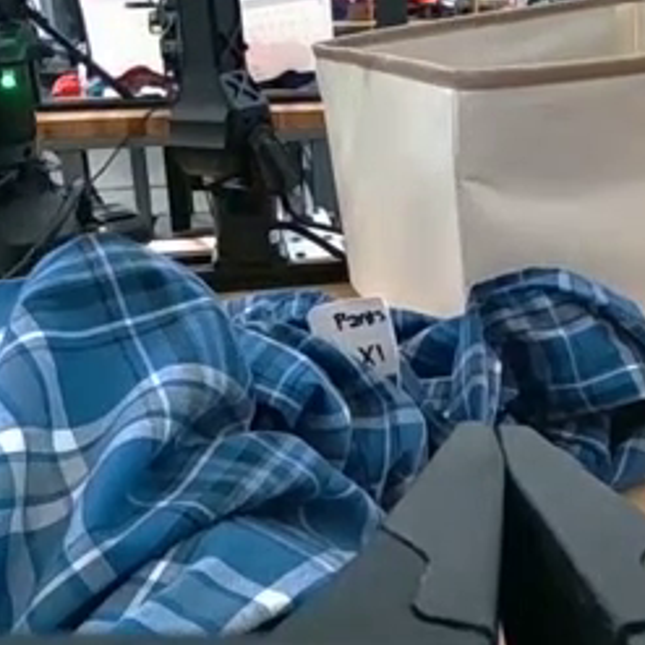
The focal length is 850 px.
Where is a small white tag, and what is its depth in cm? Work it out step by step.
Location: (356, 343)
Endpoints: (322, 338), (395, 338)
Span in the image = 395 − 322 = 73 px
Actual span ≈ 3.0 cm
Distance from the camera = focal length × actual span / span in the image = 850 × 3.0 / 73 = 34.9 cm
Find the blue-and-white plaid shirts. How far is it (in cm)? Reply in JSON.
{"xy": [24, 489], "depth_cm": 19.4}
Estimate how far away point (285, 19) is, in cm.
195.6
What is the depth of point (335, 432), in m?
0.329
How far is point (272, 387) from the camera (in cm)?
32.5
